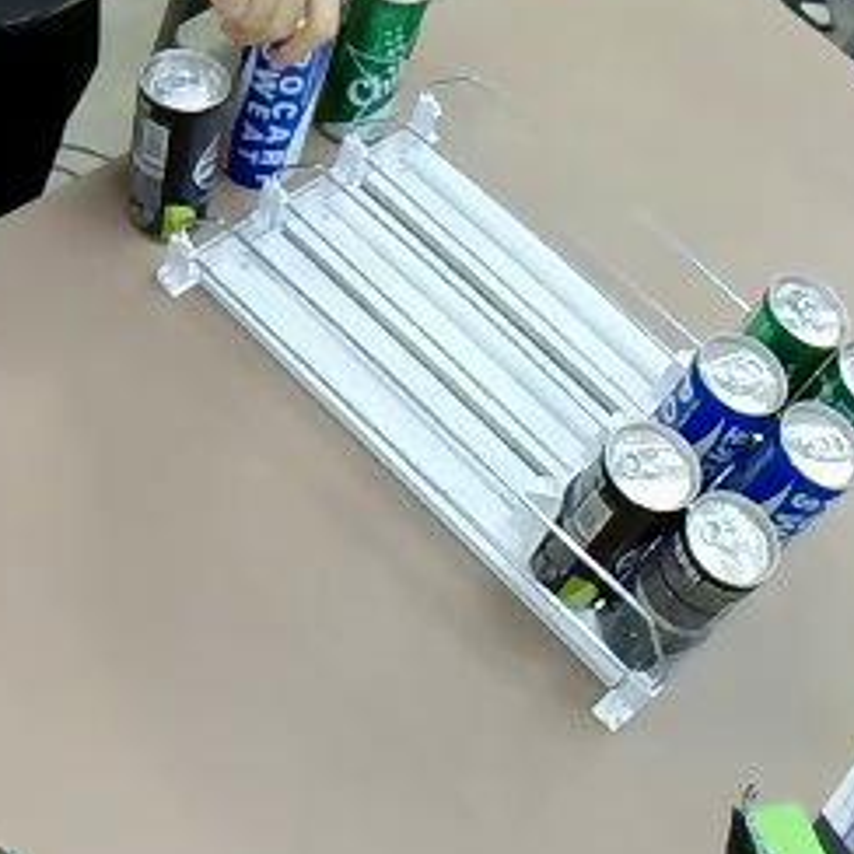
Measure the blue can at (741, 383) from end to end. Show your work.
Physical size ~ 6.3 cm
Edges: (686, 438), (771, 354)
Size in the image = sqrt((771 - 686)**2 + (438 - 354)**2) = 120 px
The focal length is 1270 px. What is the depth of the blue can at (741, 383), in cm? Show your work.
Distance = focal length * physical size / size in the image = 1270 * 6.3 / 120 = 66.7 cm
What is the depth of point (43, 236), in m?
0.762
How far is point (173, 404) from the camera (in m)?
0.719
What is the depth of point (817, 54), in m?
1.046
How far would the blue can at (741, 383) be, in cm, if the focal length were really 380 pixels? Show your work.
Distance = focal length * physical size / size in the image = 380 * 6.3 / 120 = 19.9 cm
